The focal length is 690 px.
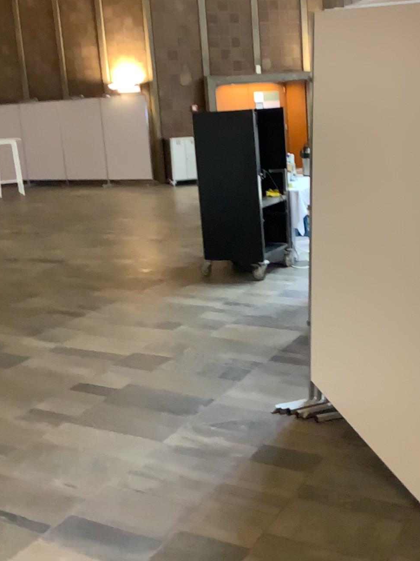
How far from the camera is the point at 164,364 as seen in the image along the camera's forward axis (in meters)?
4.29

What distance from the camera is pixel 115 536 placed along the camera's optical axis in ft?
8.64

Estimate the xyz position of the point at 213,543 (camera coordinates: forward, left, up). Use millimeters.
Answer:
(2541, -14, -931)

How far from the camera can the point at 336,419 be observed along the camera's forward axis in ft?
10.9

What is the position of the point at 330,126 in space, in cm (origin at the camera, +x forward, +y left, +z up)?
(290, -52, 66)

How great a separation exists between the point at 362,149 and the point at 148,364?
7.11 ft

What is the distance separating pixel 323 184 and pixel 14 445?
1.92 m

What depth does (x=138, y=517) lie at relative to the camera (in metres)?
2.74

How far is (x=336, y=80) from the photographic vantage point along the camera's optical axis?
9.10 ft

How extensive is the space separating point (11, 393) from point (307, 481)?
1.94 metres

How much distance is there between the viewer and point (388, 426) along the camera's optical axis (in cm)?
277

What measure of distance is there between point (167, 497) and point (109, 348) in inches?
74.7

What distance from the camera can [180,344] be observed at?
4608mm

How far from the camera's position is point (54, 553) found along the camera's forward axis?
2576 millimetres

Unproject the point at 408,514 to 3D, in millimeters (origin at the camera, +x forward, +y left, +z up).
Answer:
(2580, -731, -857)

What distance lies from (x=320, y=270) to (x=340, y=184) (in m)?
0.46

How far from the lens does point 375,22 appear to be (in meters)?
2.43
